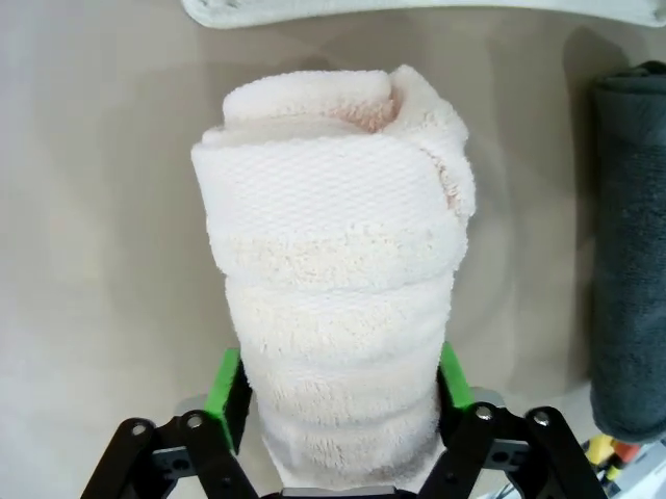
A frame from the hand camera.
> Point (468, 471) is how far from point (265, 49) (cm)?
14.8 cm
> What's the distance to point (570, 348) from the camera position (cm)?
19.6 cm
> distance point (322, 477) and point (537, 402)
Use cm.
17.2 cm
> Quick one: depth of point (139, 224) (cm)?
13.5 cm
